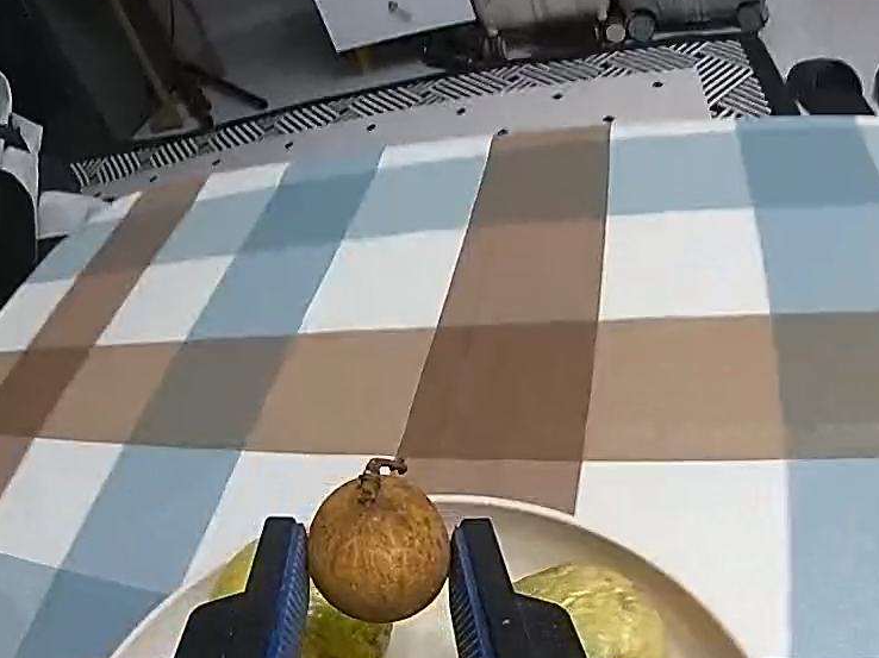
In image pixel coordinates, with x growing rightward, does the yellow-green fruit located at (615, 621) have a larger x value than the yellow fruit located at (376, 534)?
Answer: yes
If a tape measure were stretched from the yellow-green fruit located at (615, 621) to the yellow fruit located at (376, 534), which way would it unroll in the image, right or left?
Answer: left
